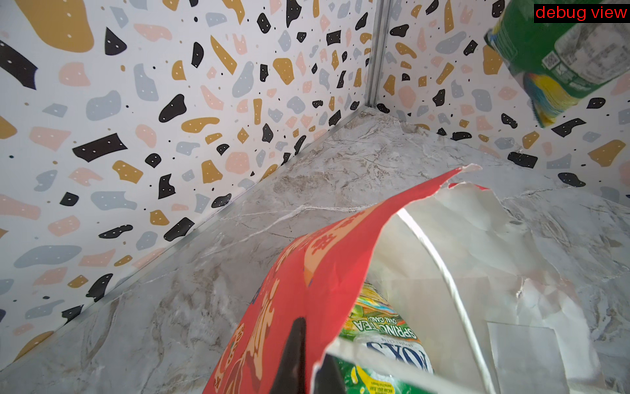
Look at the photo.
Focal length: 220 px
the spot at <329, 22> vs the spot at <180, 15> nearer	spot at <180, 15>
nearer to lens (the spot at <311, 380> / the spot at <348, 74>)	spot at <311, 380>
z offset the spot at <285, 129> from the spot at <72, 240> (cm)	21.2
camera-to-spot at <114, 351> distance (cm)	33.0
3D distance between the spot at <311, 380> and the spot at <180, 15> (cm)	41.4
